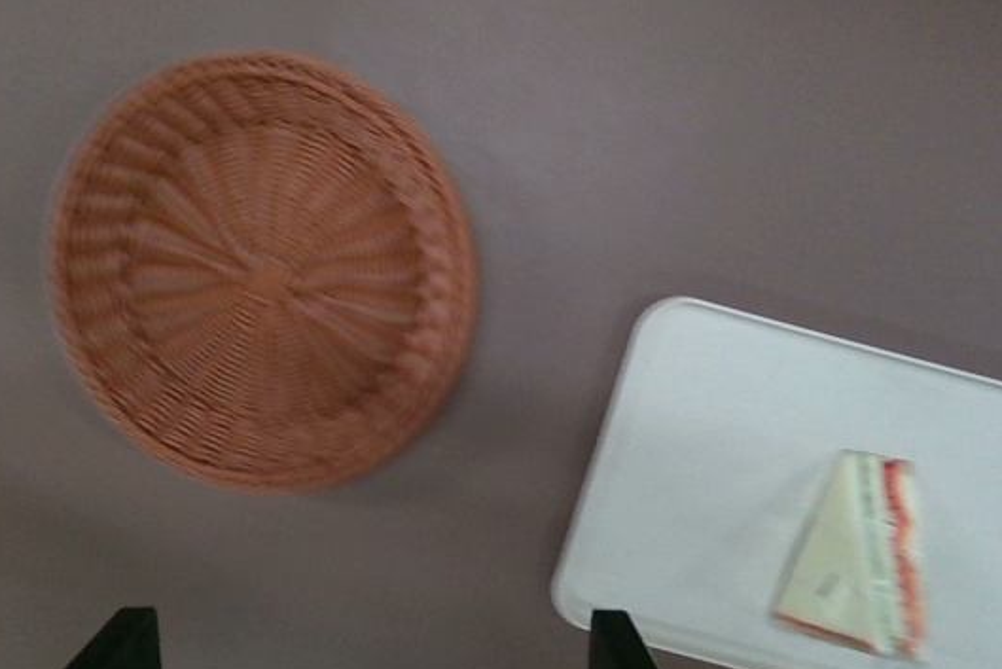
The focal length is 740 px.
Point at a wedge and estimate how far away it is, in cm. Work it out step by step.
Position in the image: (857, 556)
Edge pixels: (843, 643), (893, 460)
Apparent size = √((893 - 843)² + (643 - 460)²) = 190 px
Real size ≈ 14.8 cm
Distance from the camera = focal length · real size / apparent size = 740 · 14.8 / 190 = 57.6 cm
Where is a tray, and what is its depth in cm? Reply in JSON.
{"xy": [715, 472], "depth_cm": 54.6}
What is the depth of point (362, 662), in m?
0.601
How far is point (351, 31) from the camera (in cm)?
50.6
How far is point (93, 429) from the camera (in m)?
0.578
